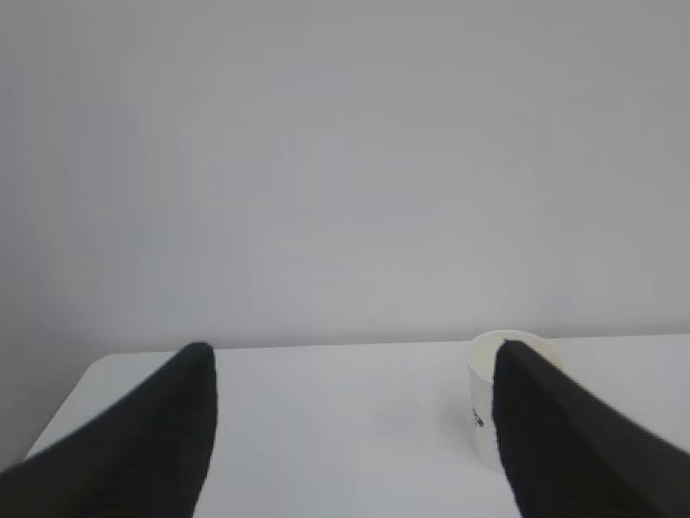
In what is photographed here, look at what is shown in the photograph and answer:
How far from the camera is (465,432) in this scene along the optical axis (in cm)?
54.3

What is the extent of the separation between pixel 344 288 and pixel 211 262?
162 millimetres

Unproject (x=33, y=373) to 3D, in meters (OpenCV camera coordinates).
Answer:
(-0.382, 0.162, 0.657)

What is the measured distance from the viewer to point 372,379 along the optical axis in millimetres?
618

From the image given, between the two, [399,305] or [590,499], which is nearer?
[590,499]

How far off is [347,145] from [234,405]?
31.4cm

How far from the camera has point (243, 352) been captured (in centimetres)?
67.6

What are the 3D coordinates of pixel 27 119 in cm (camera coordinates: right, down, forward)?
(-32.9, -12.6, 55.5)

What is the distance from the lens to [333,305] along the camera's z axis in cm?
65.9

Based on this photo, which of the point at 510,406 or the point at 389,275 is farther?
the point at 389,275

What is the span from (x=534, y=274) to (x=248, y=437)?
0.373 m

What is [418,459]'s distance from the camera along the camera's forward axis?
519 millimetres

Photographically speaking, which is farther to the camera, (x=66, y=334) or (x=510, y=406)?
(x=66, y=334)

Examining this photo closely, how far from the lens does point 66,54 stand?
526mm

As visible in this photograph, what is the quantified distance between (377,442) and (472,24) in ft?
1.389

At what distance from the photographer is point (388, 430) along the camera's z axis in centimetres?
55.1

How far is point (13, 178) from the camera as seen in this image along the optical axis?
23.07 inches
